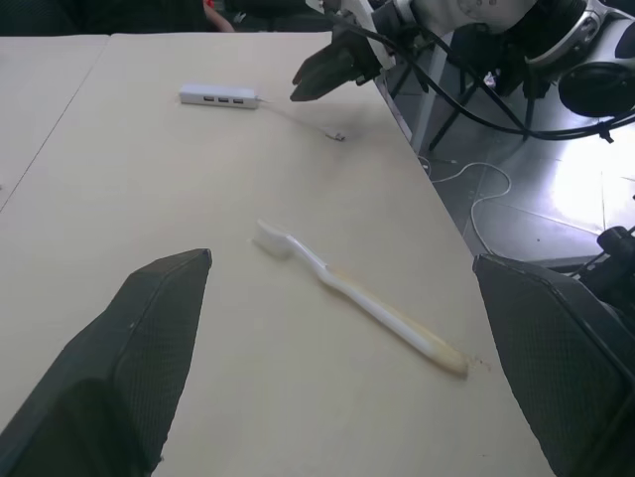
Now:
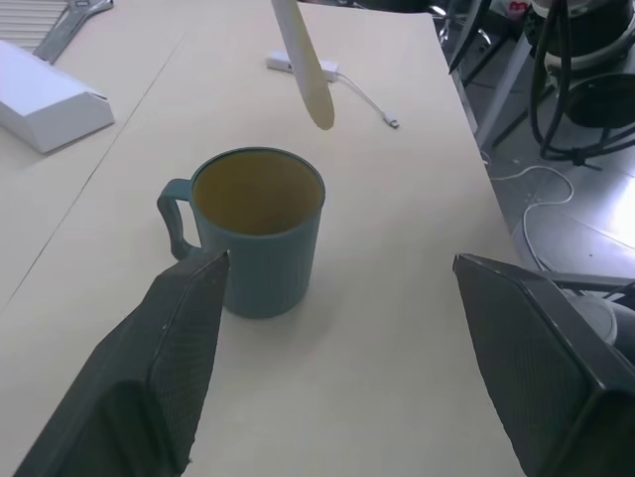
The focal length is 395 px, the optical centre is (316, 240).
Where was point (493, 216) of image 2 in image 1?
[449, 225]
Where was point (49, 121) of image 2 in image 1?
out of view
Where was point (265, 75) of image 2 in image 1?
[179, 109]
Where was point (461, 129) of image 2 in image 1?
[399, 139]
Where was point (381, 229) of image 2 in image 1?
[332, 260]
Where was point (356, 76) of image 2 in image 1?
[281, 98]
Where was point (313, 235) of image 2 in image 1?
moved
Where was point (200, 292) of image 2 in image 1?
on the gripper
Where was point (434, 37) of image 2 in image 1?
hidden
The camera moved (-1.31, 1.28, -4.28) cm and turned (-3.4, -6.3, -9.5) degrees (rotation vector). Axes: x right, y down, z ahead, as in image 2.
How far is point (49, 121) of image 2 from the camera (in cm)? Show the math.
Match in image 1: out of view, so can't triangulate
Depth ~ 38.9 cm
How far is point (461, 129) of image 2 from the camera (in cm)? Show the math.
Match in image 1: (399, 139)
Lens distortion: small
With the camera's turn undone = (399, 139) rotated by (3.4, 6.3, 9.5) degrees = (466, 130)
Disparity in x = 466 - 461 = 5 px, too small to triangulate
Depth ~ 46.9 cm
